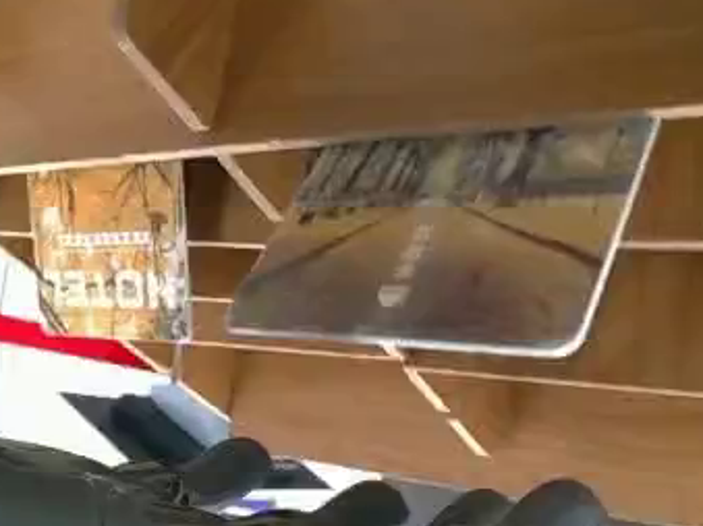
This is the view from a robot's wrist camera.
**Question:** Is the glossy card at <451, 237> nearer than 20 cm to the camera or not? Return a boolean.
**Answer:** true

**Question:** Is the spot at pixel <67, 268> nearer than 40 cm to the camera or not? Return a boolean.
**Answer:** true

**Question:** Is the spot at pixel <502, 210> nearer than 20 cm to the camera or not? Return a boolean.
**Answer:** true

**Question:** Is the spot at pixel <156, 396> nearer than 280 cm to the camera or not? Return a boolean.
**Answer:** true

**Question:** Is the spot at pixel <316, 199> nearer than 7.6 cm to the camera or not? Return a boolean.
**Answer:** false

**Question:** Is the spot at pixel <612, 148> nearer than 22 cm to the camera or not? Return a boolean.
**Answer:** true

